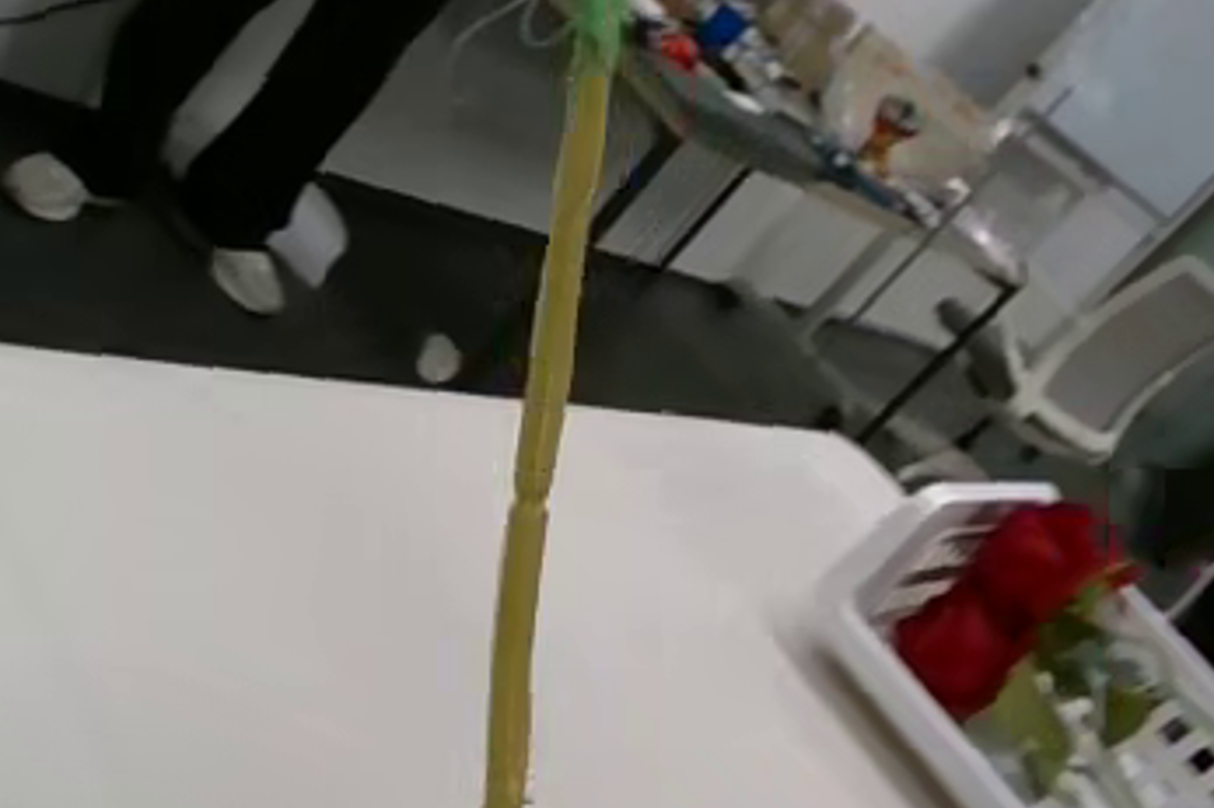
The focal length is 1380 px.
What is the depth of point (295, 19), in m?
2.284
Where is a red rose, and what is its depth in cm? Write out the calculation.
Location: (956, 648)
Edges: (910, 615), (1001, 680)
Size in the image = sqrt((1001 - 910)**2 + (680 - 615)**2) = 112 px
Physical size ~ 6.5 cm
Depth = focal length * physical size / size in the image = 1380 * 6.5 / 112 = 80.1 cm
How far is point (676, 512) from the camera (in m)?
0.853
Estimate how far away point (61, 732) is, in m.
0.428
